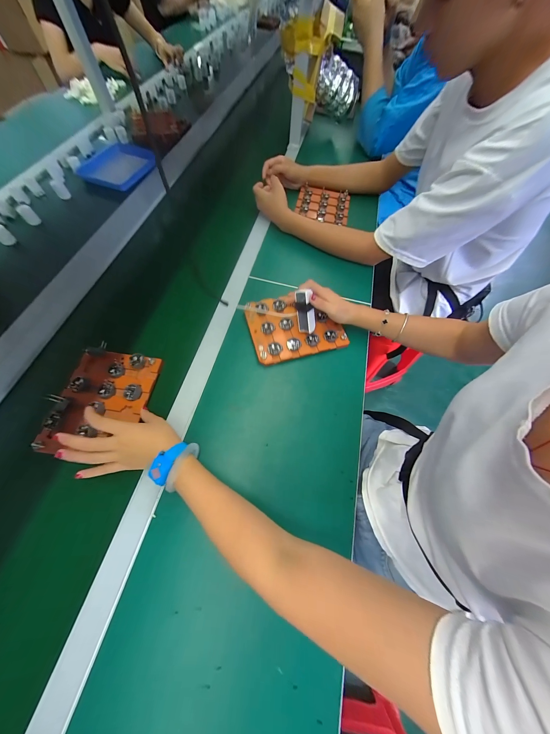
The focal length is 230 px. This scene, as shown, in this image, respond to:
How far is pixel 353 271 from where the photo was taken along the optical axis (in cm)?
60.0

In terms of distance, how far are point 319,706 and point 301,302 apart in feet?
1.772

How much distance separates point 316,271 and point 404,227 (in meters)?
0.209

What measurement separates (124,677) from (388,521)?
0.382 metres

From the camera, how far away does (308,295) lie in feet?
1.351

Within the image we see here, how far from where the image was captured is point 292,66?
70.0cm

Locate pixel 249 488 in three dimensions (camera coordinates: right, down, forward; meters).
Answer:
(-0.039, 0.188, 0.360)

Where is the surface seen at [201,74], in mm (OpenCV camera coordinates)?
(-350, -1387, 1103)

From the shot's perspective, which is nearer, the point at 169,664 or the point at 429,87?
the point at 169,664

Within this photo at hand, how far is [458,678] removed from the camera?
0.416 ft

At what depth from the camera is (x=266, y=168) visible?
2.137 ft

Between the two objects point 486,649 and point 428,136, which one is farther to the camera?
point 428,136

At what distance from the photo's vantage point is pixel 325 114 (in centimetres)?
81.3

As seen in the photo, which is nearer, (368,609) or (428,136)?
(368,609)

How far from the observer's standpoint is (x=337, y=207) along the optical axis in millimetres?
660

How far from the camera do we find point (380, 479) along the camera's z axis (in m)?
0.396

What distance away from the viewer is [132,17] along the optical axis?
1.029m

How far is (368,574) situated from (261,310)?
42.0 cm

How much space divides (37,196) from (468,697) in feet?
3.784

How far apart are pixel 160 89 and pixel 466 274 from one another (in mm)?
1446

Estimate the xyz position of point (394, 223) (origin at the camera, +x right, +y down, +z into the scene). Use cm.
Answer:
(25.3, -30.2, 48.9)

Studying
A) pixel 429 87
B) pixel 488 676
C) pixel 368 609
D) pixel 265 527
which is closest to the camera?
pixel 488 676

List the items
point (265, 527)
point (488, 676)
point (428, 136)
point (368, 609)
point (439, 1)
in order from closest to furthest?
point (488, 676)
point (368, 609)
point (265, 527)
point (439, 1)
point (428, 136)
